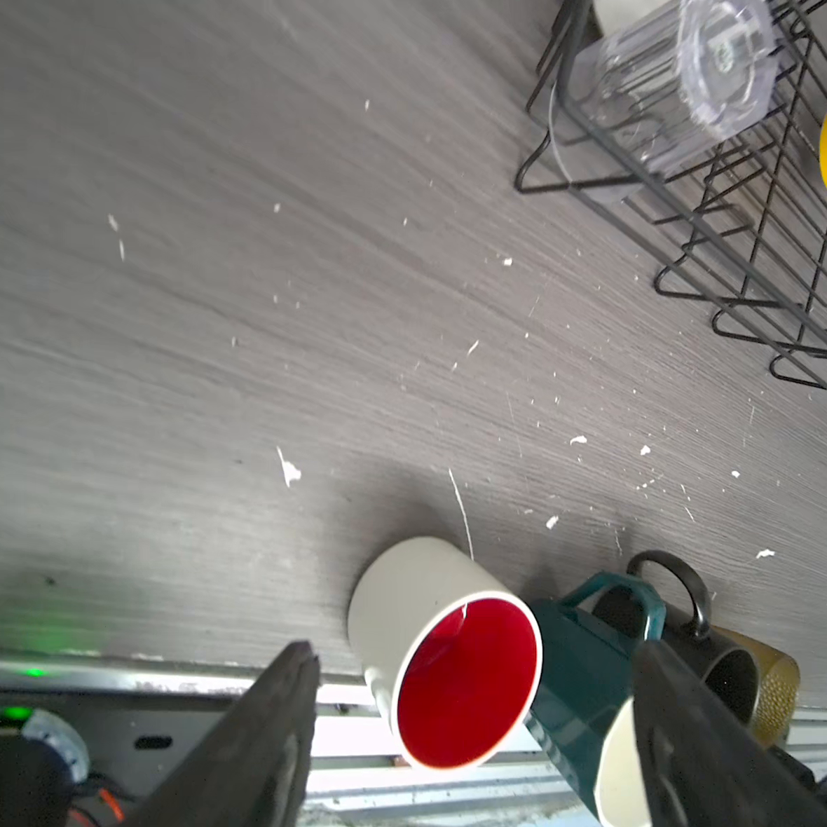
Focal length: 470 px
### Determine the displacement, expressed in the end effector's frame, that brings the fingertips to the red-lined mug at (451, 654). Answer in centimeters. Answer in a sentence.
It's 0.9 centimeters to the left, 16.7 centimeters down and 12.7 centimeters forward in the gripper's frame.

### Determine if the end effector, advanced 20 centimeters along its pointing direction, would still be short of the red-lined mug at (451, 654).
No

